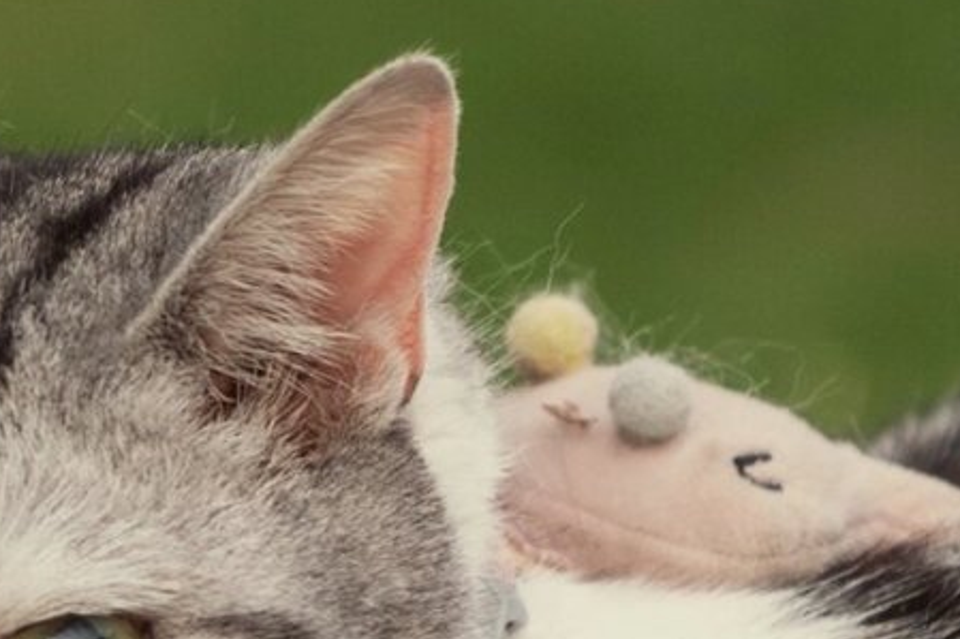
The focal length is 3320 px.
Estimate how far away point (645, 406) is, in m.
3.053
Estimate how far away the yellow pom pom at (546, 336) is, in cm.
315.2
